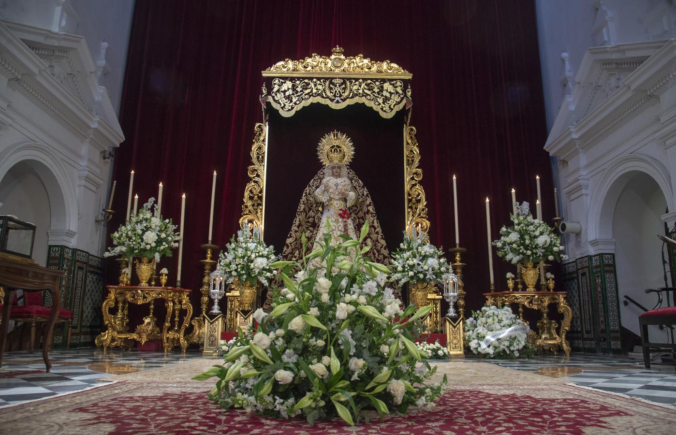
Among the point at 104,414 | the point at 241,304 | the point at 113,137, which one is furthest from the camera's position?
the point at 113,137

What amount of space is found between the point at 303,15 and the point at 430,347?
629cm

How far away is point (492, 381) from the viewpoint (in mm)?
3611

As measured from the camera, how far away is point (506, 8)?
9.33 meters

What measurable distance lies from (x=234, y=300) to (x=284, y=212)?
181 cm

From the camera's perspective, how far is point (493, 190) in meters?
8.27

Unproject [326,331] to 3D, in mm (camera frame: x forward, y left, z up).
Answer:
(2123, 48, -482)

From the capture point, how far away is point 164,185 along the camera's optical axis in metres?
8.02

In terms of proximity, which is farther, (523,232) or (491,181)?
(491,181)

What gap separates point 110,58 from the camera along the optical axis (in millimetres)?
8305

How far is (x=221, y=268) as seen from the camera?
6488mm

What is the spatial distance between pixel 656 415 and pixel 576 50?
7.53m

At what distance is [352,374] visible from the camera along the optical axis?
7.05 ft

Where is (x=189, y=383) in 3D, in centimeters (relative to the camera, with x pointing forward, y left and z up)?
(331, 98, -109)

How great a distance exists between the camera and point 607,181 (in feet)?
23.7

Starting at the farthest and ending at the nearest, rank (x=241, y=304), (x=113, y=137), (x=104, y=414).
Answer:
1. (x=113, y=137)
2. (x=241, y=304)
3. (x=104, y=414)

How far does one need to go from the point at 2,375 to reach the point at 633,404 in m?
4.04

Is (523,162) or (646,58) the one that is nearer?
(646,58)

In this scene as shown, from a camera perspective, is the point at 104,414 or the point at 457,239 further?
the point at 457,239

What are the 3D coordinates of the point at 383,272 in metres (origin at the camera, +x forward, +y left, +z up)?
(2.52, -0.23, -0.28)

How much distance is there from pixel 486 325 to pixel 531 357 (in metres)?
0.64

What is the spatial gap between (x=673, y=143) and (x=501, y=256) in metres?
2.45

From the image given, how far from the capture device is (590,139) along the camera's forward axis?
7.58 metres
